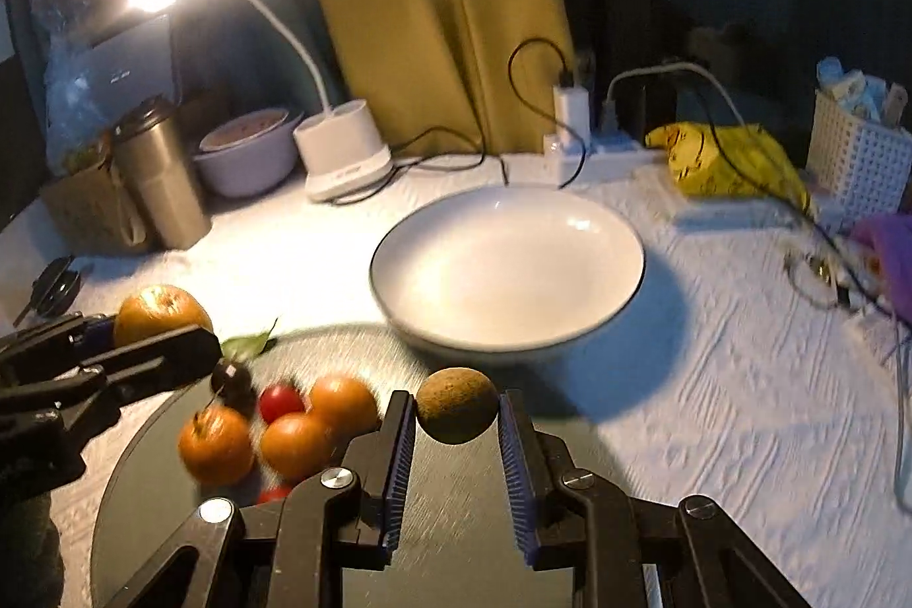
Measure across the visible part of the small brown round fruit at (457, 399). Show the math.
Actual size ≈ 2.3 cm
Edge pixels: (456, 368), (459, 444)
Apparent size = sqrt((459 - 456)^2 + (444 - 368)^2) = 76 px
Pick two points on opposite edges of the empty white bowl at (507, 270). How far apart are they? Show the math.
Actual size ≈ 17.0 cm
Edge pixels: (369, 272), (643, 272)
Apparent size = 643 - 369 = 274 px
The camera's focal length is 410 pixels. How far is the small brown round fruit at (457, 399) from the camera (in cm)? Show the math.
Depth = focal length * actual size / apparent size = 410 * 2.3 / 76 = 12.4 cm
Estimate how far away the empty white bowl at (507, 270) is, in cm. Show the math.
Depth = focal length * actual size / apparent size = 410 * 17.0 / 274 = 25.4 cm
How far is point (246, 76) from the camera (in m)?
0.456
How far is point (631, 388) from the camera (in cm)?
19.9
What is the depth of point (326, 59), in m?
0.397
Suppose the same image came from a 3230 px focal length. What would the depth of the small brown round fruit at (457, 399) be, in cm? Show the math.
Depth = focal length * actual size / apparent size = 3230 * 2.3 / 76 = 97.7 cm
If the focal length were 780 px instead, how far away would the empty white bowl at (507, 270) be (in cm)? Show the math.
Depth = focal length * actual size / apparent size = 780 * 17.0 / 274 = 48.4 cm
